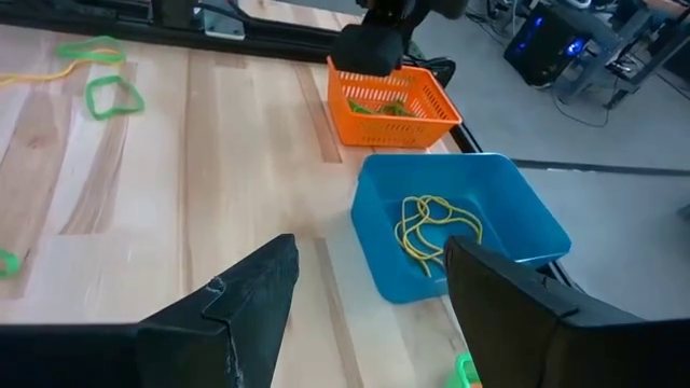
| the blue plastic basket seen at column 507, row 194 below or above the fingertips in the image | Above. |
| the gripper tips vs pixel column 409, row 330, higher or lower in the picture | Higher. |
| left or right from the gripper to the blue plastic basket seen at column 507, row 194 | Right. |
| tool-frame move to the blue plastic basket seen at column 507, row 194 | Right by 170 mm, down by 84 mm, forward by 263 mm. |
